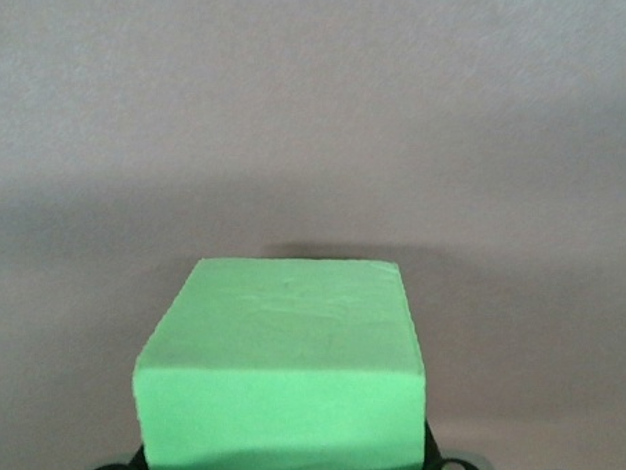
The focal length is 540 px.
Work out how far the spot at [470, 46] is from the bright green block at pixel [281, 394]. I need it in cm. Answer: 12.8cm
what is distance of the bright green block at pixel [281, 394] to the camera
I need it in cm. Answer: 10.6cm
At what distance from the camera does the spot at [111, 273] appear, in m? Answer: 0.201m
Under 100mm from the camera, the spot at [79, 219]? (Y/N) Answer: N
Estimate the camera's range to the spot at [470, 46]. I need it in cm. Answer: 17.2cm
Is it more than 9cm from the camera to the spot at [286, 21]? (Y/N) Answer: Y
